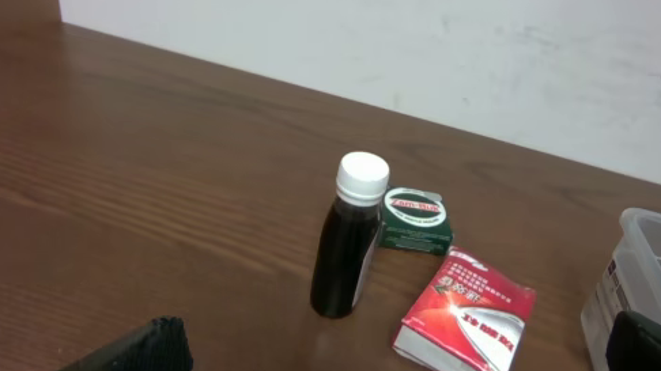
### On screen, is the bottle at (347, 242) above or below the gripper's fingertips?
In the frame, the bottle at (347, 242) is above the gripper's fingertips.

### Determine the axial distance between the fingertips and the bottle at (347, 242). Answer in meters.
Roughly 0.152m.

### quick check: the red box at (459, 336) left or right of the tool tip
Hmm, right.

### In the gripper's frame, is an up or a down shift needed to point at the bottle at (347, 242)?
Move the gripper down.

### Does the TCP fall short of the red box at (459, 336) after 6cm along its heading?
Yes

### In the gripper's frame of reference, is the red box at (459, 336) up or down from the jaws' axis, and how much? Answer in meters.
Move the gripper 0.131m down.

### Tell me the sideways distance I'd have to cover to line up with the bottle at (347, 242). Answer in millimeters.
Should be 24mm left.

